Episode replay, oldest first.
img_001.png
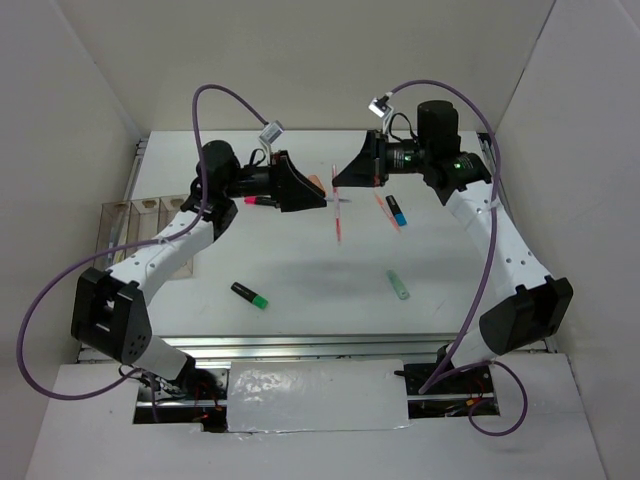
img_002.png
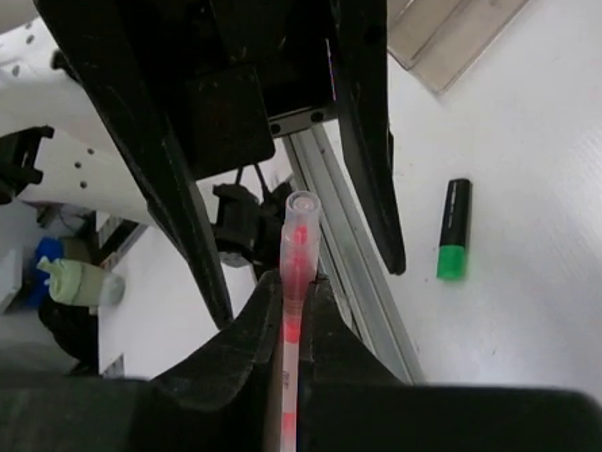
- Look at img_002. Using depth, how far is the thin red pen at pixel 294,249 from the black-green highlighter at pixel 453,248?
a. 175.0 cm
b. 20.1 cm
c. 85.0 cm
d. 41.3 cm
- d
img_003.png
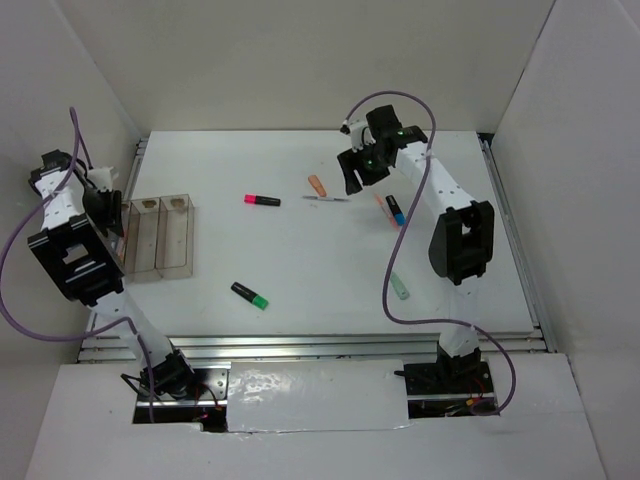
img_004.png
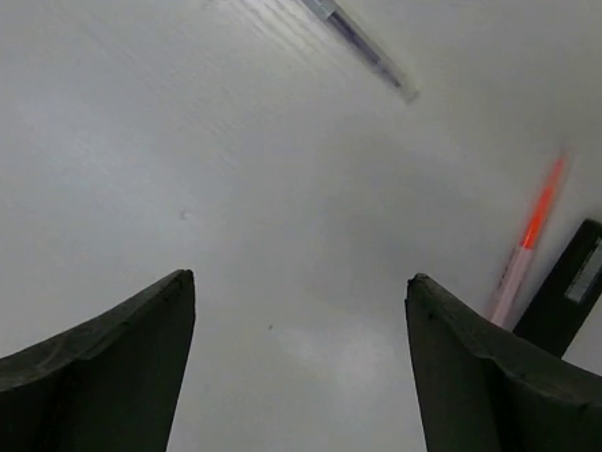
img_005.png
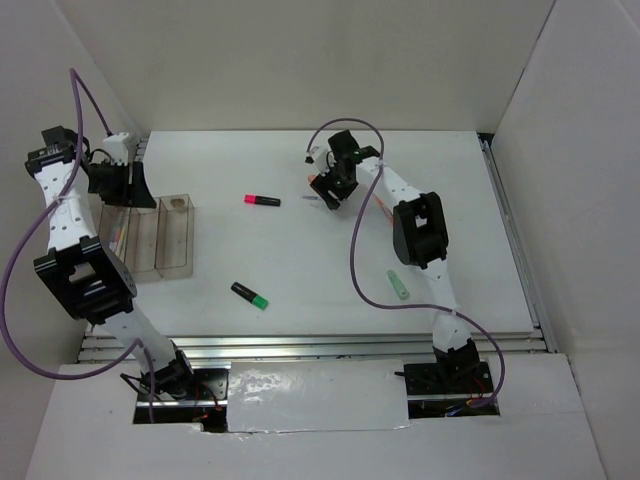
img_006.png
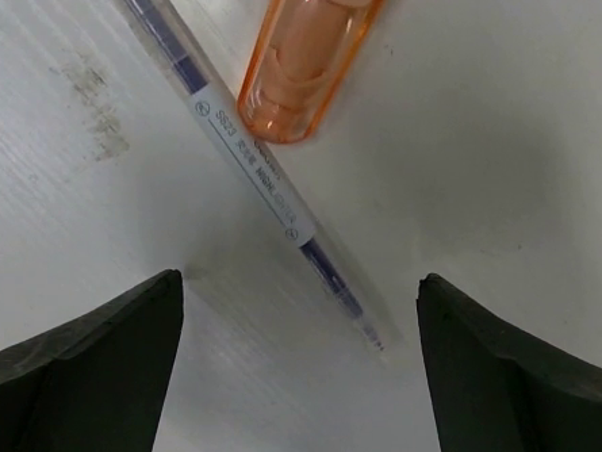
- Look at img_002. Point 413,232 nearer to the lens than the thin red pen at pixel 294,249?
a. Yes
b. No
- b
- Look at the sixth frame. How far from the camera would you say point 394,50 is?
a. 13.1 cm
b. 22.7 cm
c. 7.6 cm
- a
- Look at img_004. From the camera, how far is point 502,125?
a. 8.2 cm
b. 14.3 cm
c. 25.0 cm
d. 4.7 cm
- c
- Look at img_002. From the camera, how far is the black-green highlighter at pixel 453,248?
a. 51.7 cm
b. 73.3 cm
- a
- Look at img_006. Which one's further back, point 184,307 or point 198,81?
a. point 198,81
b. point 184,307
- b
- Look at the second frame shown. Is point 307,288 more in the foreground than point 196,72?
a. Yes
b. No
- a
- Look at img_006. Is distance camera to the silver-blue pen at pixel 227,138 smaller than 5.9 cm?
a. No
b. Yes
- a
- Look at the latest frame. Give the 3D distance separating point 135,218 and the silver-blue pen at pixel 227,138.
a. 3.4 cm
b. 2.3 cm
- a
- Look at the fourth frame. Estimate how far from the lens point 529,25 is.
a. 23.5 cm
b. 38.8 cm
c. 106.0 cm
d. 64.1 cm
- a
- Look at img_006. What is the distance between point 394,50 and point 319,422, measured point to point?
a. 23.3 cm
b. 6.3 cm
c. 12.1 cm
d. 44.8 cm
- c
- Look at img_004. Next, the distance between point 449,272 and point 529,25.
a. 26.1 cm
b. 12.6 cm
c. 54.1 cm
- b
